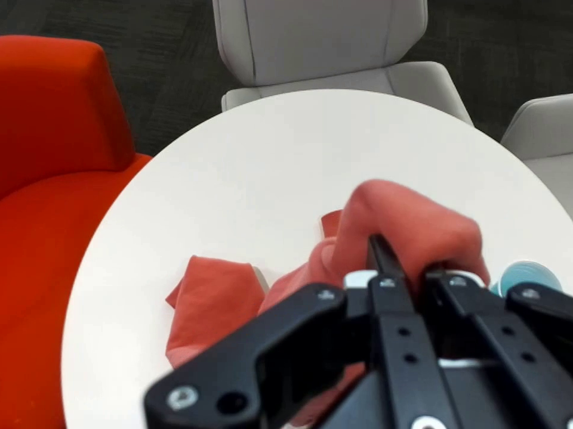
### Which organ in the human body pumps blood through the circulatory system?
The heart pumps blood through the circulatory system.

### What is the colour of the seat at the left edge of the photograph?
Bright orange-red

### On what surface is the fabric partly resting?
The fabric is partly resting on a round white table.

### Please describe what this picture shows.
A black gripper is holding a piece of coral-red fabric above a round white table with several chairs around it.

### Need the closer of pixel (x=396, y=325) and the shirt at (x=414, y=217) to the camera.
Pixel (x=396, y=325).

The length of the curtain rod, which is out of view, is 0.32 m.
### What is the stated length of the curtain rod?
The stated length of the curtain rod is 0.32 m.

